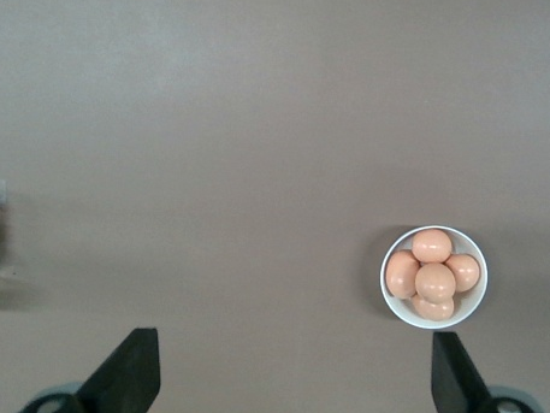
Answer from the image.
(1) To back off from the egg at column 403, row 265, should the gripper slide right or left?
A. right
B. left
Solution: B
(2) would moving the gripper left put more distance between it and the bowl at column 465, row 245?
A. No
B. Yes
Solution: B
